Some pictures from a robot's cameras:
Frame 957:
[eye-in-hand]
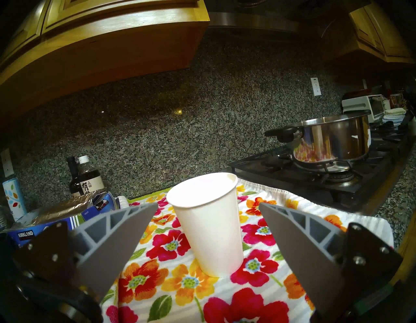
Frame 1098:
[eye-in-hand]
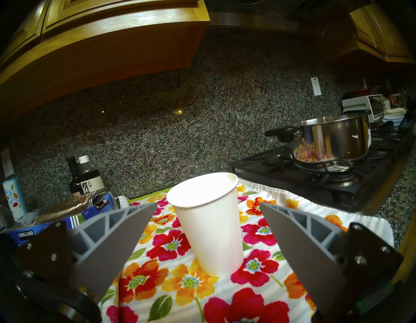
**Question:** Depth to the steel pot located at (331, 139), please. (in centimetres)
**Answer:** 27.7 centimetres

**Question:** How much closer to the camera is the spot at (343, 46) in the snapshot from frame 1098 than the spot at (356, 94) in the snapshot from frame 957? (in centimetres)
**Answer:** 12.8 centimetres

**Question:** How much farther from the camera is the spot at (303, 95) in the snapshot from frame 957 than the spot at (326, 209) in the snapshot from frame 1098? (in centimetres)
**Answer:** 62.7 centimetres

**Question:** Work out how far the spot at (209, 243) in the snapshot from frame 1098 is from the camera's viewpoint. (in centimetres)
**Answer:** 15.8 centimetres

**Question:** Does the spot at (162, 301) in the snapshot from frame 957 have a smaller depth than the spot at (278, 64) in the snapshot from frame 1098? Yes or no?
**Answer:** yes

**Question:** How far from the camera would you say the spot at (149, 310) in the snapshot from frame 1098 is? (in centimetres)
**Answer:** 14.2 centimetres

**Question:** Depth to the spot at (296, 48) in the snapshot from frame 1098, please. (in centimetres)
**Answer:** 79.5 centimetres

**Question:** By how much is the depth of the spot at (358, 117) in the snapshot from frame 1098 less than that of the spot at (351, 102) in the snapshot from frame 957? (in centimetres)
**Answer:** 62.6 centimetres

